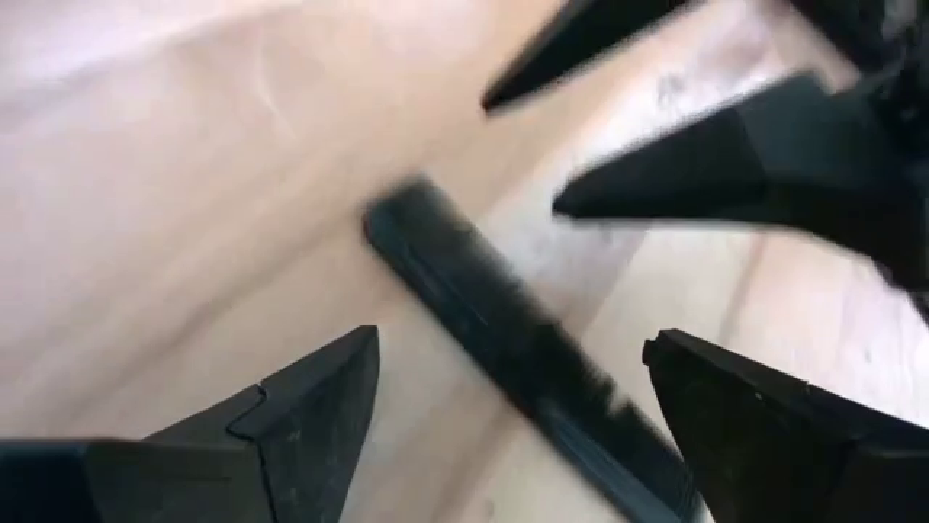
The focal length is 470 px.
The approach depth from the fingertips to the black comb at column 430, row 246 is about 2.1cm.
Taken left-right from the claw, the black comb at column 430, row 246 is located 2.1cm left.
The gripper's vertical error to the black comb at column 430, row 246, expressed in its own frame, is 1.7cm up.
